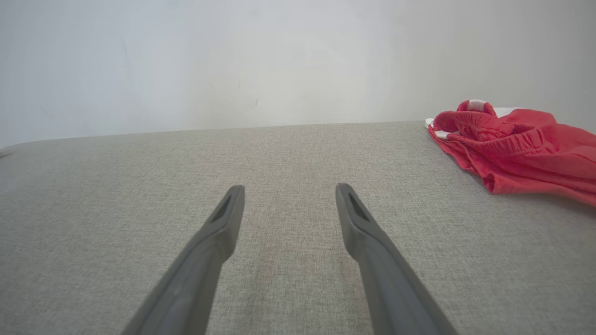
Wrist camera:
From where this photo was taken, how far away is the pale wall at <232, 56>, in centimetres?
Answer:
45.9 cm, roughly.
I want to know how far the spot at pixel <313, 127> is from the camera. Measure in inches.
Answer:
Approximately 13.6 in.
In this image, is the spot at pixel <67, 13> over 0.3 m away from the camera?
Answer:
Yes.
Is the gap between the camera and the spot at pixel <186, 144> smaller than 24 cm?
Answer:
No.
